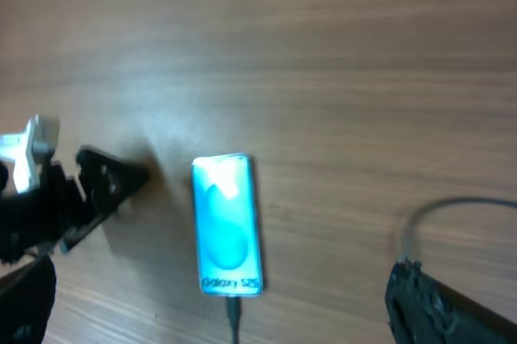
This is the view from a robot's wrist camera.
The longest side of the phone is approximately 14.6 centimetres.
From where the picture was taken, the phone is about 36.6 centimetres away.
